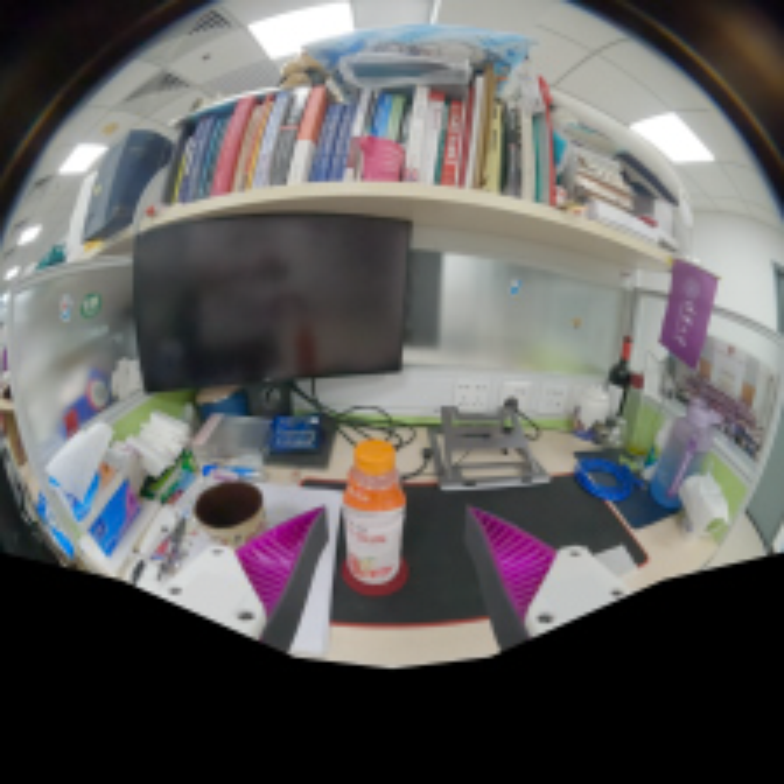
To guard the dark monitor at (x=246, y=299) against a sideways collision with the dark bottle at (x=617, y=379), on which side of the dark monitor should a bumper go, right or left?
Right.
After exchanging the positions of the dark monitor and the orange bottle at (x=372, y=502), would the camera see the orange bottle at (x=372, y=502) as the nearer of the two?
No.
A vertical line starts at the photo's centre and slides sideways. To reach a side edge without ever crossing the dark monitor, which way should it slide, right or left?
Right.
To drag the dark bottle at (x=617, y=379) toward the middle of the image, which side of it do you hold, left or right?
Left.
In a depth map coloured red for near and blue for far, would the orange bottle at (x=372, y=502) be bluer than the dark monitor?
No.
